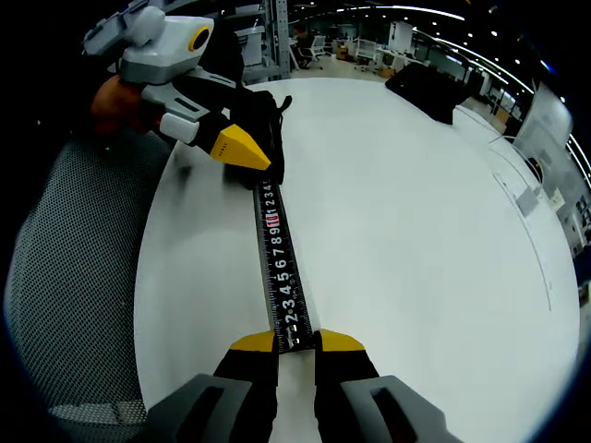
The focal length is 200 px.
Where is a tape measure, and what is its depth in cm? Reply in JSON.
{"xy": [286, 300], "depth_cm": 11.6}
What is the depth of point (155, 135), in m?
0.244
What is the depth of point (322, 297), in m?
0.139
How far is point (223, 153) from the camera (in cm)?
14.4
